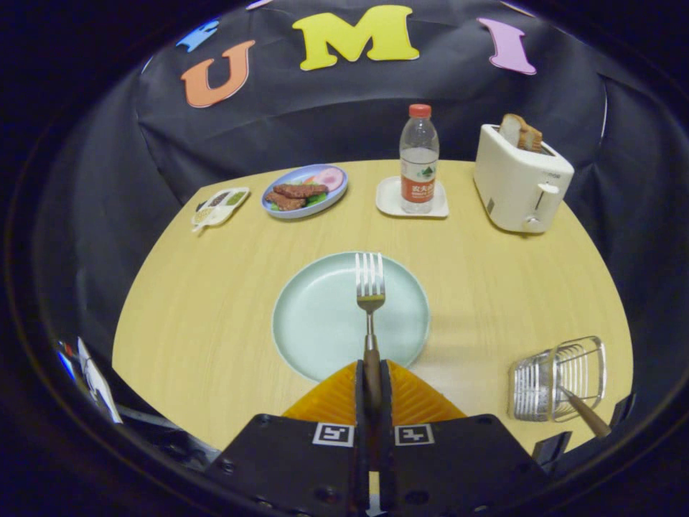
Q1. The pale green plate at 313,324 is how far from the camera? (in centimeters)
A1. around 30.5cm

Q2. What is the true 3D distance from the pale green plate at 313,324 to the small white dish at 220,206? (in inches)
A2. around 18.9in

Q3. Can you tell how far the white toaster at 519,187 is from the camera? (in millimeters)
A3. around 259mm

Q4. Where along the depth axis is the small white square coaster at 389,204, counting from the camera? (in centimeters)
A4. around 44.7cm

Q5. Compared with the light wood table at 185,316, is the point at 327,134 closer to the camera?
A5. nope

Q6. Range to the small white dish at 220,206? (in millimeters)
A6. around 561mm

